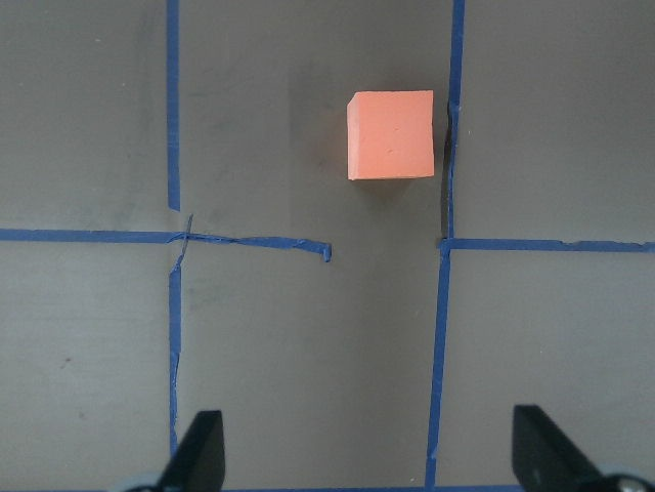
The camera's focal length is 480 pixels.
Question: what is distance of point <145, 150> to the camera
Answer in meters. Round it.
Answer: about 0.40 m

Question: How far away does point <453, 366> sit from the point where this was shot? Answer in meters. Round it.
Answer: about 0.44 m

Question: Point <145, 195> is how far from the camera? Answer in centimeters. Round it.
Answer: about 40 cm

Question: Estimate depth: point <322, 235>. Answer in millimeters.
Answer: about 415 mm

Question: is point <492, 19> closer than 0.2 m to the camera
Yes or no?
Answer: no

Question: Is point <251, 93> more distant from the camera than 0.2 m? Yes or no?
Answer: yes

